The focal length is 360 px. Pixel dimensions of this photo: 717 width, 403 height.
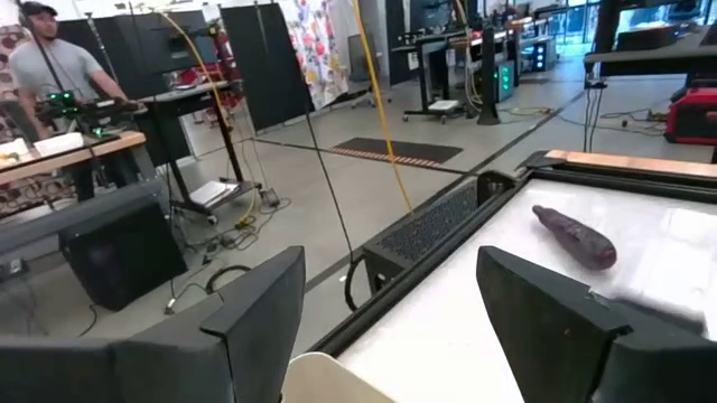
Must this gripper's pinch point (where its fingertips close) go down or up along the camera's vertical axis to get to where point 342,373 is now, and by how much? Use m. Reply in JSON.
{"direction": "down", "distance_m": 0.118}

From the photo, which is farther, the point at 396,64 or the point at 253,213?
the point at 396,64

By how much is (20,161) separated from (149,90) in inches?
58.84

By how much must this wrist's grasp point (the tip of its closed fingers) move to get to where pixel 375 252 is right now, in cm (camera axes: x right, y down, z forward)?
(3.3, 12.4, 99.8)

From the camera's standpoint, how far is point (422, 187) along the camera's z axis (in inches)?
112.57

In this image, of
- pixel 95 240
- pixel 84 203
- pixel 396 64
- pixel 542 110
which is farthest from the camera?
pixel 396 64

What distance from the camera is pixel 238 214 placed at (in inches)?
117.31

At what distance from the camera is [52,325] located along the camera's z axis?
2036 millimetres

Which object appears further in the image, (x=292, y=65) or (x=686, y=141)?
(x=292, y=65)

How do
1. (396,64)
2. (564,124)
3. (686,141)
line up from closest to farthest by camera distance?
(686,141)
(564,124)
(396,64)

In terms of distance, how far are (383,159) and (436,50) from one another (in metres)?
1.857

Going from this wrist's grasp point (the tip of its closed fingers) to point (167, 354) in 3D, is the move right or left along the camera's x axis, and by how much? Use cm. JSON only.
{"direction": "left", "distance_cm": 3.3}

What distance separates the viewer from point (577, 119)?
366.4cm

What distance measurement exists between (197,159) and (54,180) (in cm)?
135.2

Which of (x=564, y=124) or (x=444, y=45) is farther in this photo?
(x=444, y=45)

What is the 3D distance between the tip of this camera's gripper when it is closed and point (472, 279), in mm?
416

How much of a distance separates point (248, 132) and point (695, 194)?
531.0 centimetres

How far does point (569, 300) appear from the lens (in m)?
0.071

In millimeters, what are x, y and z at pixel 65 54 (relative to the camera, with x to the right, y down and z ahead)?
(-2074, -1060, 2518)

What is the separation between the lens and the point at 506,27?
4636 millimetres

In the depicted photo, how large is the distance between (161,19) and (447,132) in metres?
2.857

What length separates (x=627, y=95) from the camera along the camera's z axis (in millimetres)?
3896

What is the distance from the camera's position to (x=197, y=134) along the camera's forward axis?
17.782 feet

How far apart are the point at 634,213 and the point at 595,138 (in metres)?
2.918

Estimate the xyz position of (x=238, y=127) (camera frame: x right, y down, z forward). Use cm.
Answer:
(-186.9, -118.6, 548.7)

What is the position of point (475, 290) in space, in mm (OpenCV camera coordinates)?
(148, 111, 471)

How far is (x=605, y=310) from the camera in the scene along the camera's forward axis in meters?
0.067
